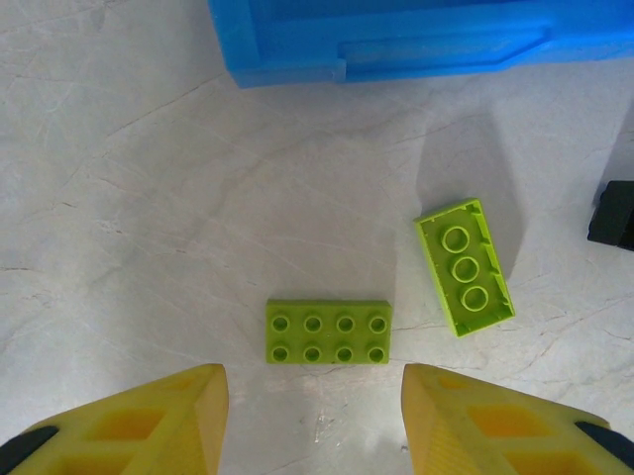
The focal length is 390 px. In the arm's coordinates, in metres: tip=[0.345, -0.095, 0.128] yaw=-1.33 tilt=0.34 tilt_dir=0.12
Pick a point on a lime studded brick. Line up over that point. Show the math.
Lime studded brick: at (309, 332)
Spot straight below the gripper: (303, 283)
Error right in the picture ~ 0.003 m
Error up in the picture ~ -0.022 m
Picture right, in the arm's axes = (cos(yaw), sin(yaw)) = (cos(-1.33), sin(-1.33)) = (0.238, -0.971)
Picture up, in the arm's axes = (-sin(yaw), cos(yaw)) = (0.971, 0.238)
Move = error right * picture right + error up * picture up = 0.003 * (0.238, -0.971) + (-0.022) * (0.971, 0.238) = (-0.021, -0.008) m
New position = tip + move = (0.345, -0.095) + (-0.021, -0.008) = (0.324, -0.103) m
Length of the move = sqrt((-0.021)**2 + (-0.008)**2) = 0.022 m
Lined up already (within 0.02 m)? 0.022 >= 0.02, so no
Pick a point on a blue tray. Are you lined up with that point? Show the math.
Blue tray: at (275, 42)
Spot straight below the gripper: (303, 283)
Error right in the picture ~ -0.010 m
Error up in the picture ~ 0.097 m
Picture right, in the arm's axes = (cos(yaw), sin(yaw)) = (cos(-1.33), sin(-1.33)) = (0.238, -0.971)
Picture up, in the arm's axes = (-sin(yaw), cos(yaw)) = (0.971, 0.238)
Move = error right * picture right + error up * picture up = -0.010 * (0.238, -0.971) + 0.097 * (0.971, 0.238) = (0.092, 0.033) m
New position = tip + move = (0.345, -0.095) + (0.092, 0.033) = (0.437, -0.062) m
Length of the move = sqrt(0.092**2 + 0.033**2) = 0.098 m
Lined up (within 0.02 m)? 0.098 >= 0.02, so no
